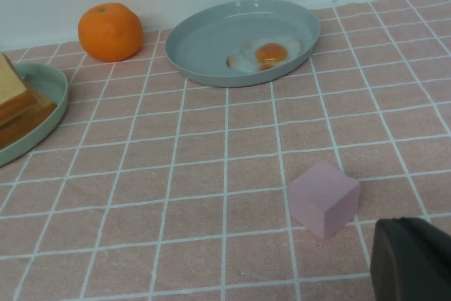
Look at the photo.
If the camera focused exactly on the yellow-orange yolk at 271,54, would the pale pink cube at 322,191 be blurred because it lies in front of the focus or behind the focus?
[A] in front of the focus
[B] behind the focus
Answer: [A] in front of the focus
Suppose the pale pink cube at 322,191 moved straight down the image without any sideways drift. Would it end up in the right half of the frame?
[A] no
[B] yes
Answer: [B] yes
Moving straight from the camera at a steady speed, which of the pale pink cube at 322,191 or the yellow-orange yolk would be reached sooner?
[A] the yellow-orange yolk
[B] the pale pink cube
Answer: [B] the pale pink cube
